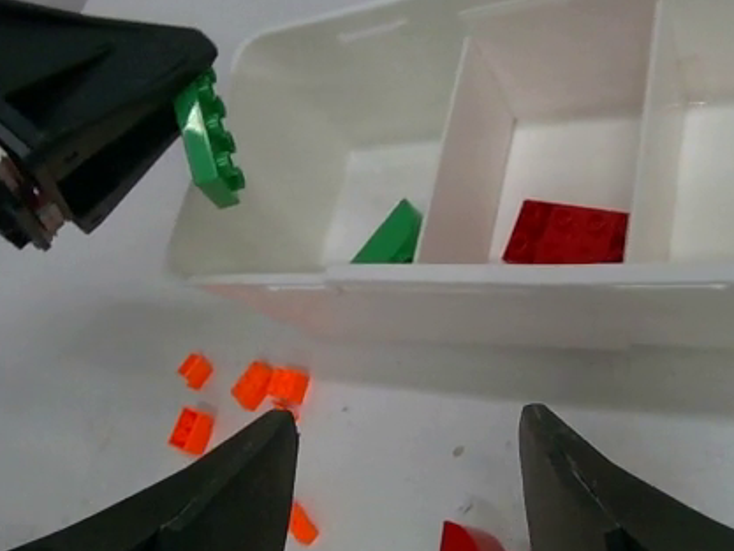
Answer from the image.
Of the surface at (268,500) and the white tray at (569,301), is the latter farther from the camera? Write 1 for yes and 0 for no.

1

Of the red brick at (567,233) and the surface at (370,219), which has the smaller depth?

the red brick at (567,233)

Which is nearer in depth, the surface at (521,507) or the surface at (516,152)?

the surface at (521,507)

